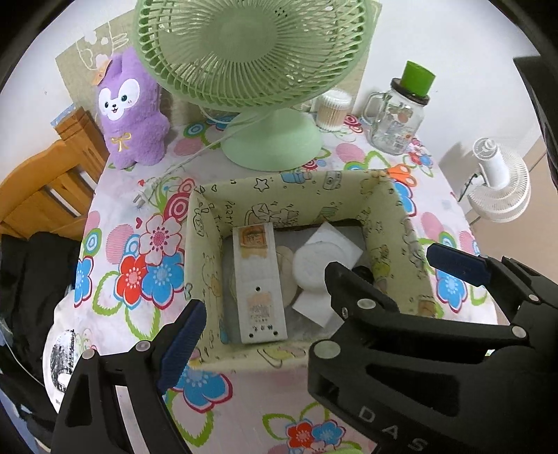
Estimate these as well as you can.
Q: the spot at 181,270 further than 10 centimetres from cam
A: Yes
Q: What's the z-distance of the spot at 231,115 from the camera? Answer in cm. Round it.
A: 37 centimetres
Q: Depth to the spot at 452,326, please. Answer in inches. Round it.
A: 2 inches
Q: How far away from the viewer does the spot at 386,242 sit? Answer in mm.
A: 205 millimetres
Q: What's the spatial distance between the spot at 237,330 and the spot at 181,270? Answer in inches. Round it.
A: 4 inches
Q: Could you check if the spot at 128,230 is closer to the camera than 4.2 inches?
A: No
